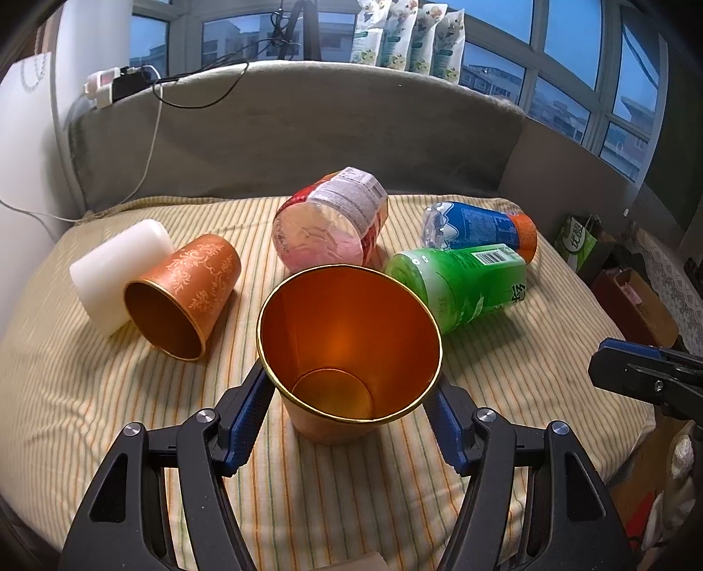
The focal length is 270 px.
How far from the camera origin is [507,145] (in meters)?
0.391

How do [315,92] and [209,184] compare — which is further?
[209,184]

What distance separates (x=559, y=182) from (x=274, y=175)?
0.621 metres

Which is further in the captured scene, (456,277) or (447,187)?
(447,187)

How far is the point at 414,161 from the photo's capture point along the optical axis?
40.7 cm

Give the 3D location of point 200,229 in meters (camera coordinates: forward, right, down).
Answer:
(0.294, -0.181, -0.078)

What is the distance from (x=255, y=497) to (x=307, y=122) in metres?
0.429

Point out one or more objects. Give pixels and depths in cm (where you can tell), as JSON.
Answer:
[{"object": "striped cushion", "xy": [88, 395]}, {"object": "white block", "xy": [114, 268], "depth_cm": 15.2}]

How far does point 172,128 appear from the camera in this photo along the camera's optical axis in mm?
290

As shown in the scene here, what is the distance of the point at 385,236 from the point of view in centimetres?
30.6

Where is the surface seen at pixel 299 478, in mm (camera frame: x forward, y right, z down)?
(126, -27, 106)

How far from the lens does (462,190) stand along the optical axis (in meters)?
0.450

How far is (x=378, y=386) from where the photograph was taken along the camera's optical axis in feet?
0.485

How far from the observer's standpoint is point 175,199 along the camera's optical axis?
353mm

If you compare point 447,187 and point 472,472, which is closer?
point 472,472

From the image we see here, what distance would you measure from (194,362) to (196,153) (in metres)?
0.328

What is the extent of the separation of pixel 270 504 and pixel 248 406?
0.085m

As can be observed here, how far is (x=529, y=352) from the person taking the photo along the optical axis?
0.197 meters
